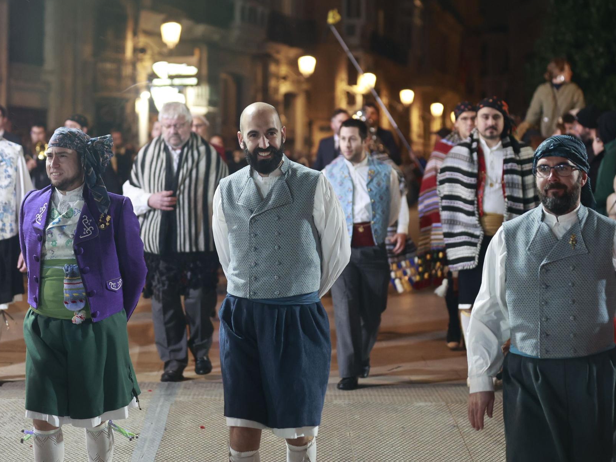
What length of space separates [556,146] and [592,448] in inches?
41.7

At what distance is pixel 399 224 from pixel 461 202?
2.54 feet

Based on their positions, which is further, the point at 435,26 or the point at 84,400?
the point at 435,26

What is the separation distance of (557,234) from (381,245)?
3351 millimetres

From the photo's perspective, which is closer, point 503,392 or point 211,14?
point 503,392

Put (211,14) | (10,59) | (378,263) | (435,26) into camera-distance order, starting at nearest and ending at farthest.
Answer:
(378,263) < (10,59) < (211,14) < (435,26)

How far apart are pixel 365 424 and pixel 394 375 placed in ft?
4.58

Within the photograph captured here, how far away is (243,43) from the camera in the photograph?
24.1m

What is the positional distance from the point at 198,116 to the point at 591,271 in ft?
24.6

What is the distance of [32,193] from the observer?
4053 millimetres

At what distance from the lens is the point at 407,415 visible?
18.5 ft

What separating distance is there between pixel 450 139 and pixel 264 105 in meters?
3.81

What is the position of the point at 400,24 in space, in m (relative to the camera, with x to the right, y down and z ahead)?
(3.46, -7.68, 33.51)

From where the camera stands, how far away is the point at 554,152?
3.22 m

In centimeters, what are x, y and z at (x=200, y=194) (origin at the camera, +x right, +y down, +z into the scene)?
(-79, -27, 660)

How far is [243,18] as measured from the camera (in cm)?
2401

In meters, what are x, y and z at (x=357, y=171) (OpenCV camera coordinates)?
(0.36, -0.43, 6.51)

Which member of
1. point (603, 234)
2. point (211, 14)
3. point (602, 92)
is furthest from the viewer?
point (211, 14)

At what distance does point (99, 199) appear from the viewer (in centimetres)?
394

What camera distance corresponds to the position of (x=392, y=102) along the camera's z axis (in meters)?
33.4

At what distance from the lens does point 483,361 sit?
3.27 metres

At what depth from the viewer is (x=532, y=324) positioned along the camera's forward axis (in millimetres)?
3190

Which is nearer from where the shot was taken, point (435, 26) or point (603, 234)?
point (603, 234)
